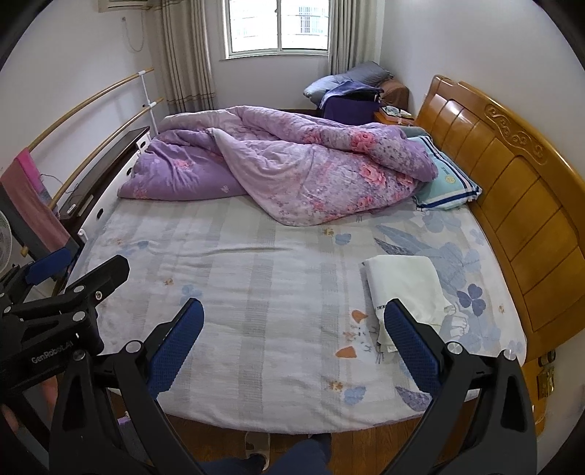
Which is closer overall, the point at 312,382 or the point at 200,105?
the point at 312,382

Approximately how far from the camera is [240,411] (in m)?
0.463

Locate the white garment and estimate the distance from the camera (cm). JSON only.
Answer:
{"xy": [406, 288], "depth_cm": 63.1}

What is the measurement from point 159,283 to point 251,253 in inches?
14.30

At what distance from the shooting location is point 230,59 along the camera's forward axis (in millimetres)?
2237

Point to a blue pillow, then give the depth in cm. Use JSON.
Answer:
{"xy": [445, 182], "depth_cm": 93.1}

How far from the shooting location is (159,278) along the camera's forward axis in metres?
0.715

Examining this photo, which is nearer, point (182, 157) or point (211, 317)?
point (211, 317)

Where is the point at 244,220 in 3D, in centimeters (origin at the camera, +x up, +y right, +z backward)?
(7.2, -19.5, -90.4)

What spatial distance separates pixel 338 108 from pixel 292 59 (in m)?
1.296

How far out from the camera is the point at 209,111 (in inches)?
49.42

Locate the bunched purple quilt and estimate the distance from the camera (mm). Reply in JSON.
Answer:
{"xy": [292, 164], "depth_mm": 937}

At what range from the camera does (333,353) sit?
0.577 meters

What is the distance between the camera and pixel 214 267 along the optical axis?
29.84 inches

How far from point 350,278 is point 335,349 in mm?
249

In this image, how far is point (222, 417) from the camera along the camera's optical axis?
446 millimetres

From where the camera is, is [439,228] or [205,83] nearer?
[439,228]

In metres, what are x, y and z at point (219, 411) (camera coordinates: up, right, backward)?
(-0.477, -0.198, -0.456)

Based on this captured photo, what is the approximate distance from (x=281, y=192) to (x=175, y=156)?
688mm

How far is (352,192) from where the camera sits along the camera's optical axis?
33.39 inches
